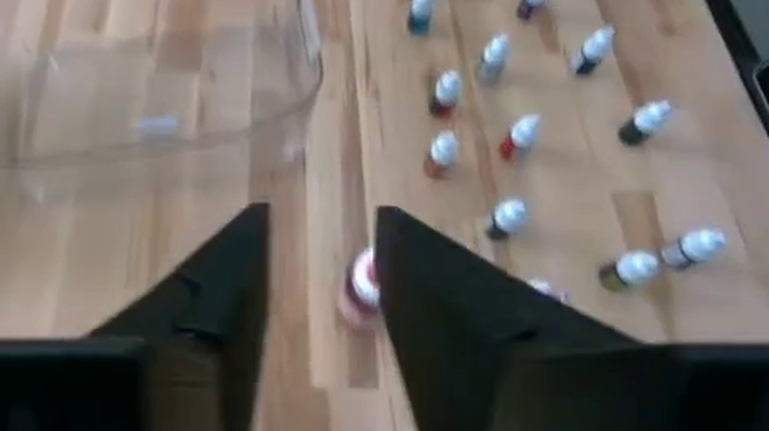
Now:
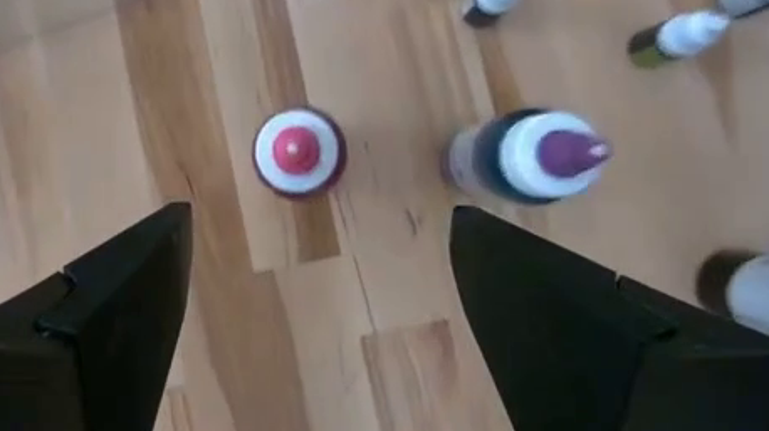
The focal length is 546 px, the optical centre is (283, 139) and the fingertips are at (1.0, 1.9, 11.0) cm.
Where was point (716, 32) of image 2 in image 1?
[653, 269]
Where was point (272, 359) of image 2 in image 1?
out of view
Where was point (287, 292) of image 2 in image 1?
[335, 409]
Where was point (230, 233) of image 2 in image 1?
[299, 355]
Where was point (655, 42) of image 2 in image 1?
[616, 271]
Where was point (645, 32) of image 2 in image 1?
[609, 263]
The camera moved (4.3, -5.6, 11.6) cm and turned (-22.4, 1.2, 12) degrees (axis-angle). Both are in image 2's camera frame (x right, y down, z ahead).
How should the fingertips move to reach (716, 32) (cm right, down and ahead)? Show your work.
Same point in image 1: (653, 269)
Lens distortion: small
Without the rotation = (653, 269) rotated by (22.4, -1.2, -12) degrees = (637, -25)
Disparity in x = 637 - 716 = -79 px
Pixels from centre = 637 - 283 = 354 px
Depth = (focal length × move right - pixels from centre × move ahead) / disparity = (546 × 4.3 - 354 × 11.6) / (-79) = (2347.8 - 4106.4) / (-79) = -1758.6 / (-79) = 22.3 cm
Right of the camera ≈ 18.0 cm
Down from the camera ≈ -4.4 cm
Offset = (right, down, depth) - fingertips = (18.0, -4.4, 22.3) - (1.0, 1.9, 11.0) = (17.0, -6.3, 11.3) cm
Between the fingers? no
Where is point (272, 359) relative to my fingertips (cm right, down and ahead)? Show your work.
Same point in image 1: out of view, so can't triangulate
Depth ≈ 26.4 cm
Right of the camera = (x - centre x) × depth / focal length = (272 - 283) × 26.4 / 546 = -0.5 cm
Down from the camera = (y - centre y) × depth / focal length = (359 - 139) × 26.4 / 546 = 10.6 cm
Offset = (right, down, depth) - fingertips = (-0.5, 10.6, 26.4) - (1.0, 1.9, 11.0) = (-1.5, 8.7, 15.4) cm
Between the fingers? no
